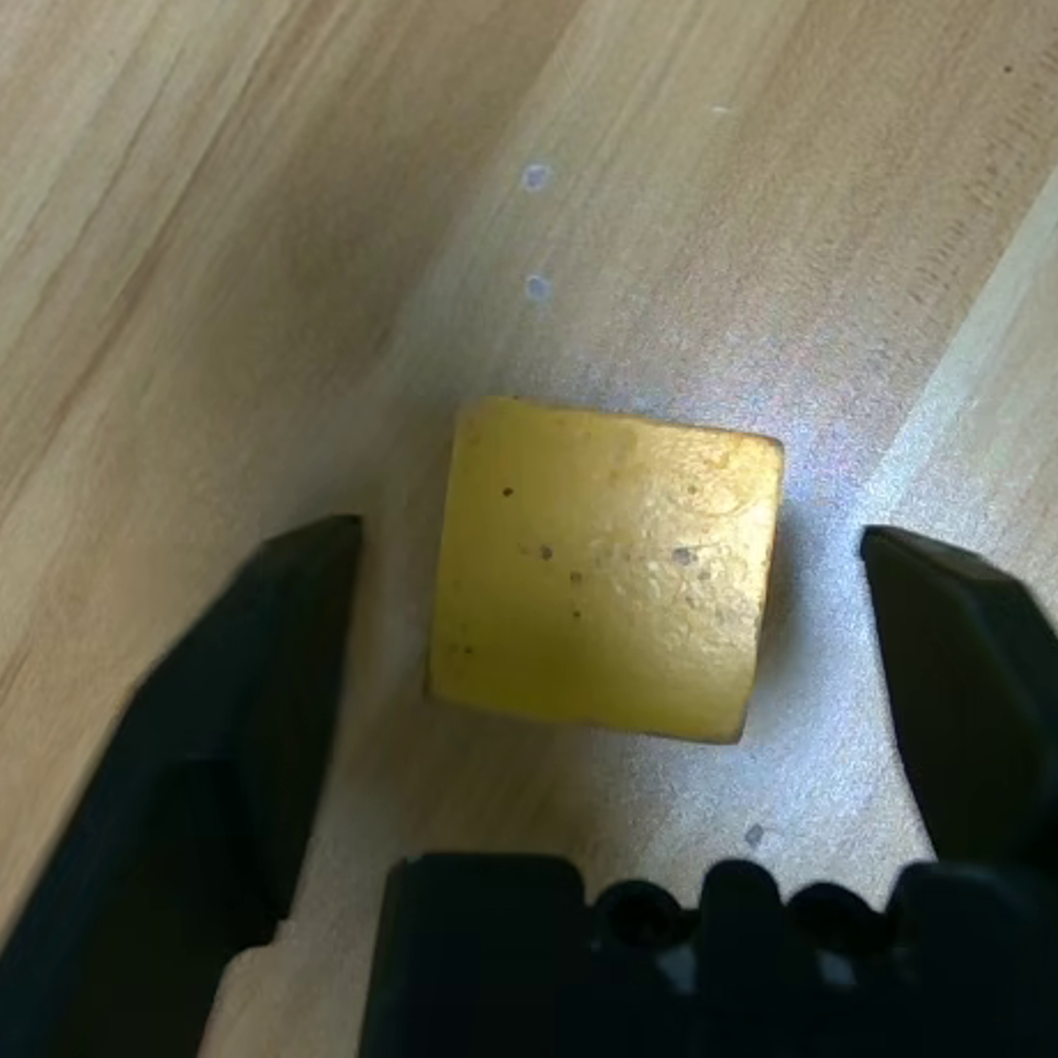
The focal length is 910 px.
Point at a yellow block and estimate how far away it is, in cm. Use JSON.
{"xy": [603, 573], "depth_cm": 10.4}
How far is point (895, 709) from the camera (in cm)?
11.1
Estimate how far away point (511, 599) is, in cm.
10.4
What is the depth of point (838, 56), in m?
0.138
